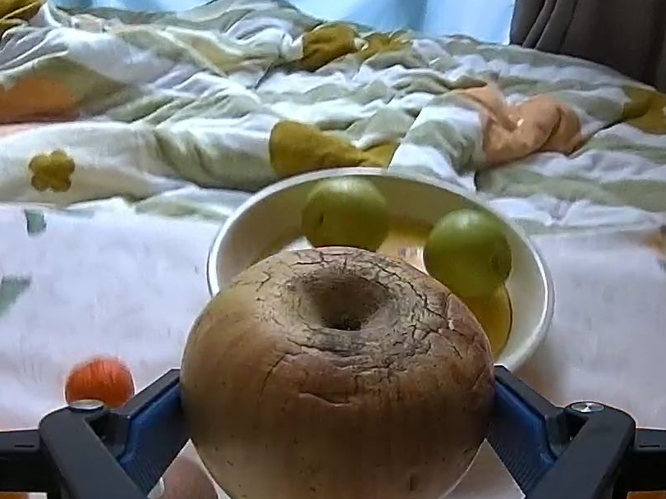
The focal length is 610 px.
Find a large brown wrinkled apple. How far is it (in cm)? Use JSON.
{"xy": [334, 376], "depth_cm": 10.7}
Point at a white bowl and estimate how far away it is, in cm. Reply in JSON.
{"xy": [265, 220], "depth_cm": 39.1}
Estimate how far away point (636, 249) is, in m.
0.43
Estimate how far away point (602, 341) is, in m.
0.35
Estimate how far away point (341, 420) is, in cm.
10.5
